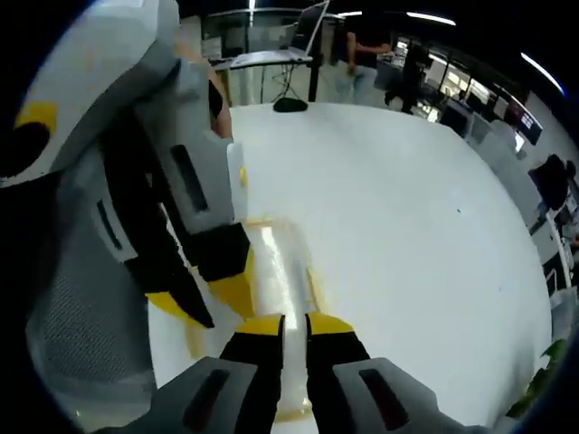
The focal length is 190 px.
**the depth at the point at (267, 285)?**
8.6 in

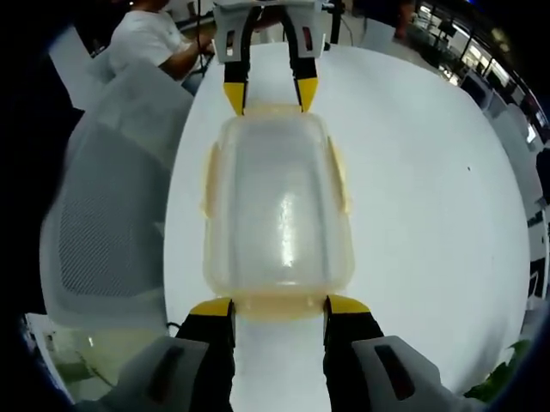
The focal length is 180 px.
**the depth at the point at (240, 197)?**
7.8 in

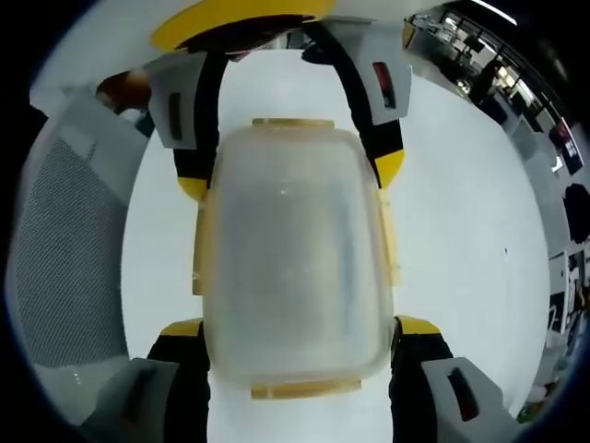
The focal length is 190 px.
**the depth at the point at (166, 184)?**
7.2 in

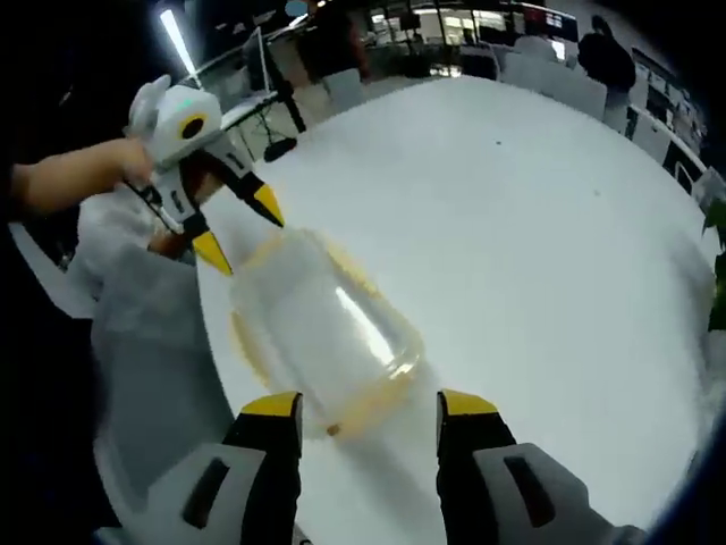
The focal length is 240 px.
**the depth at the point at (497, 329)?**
7.9 in

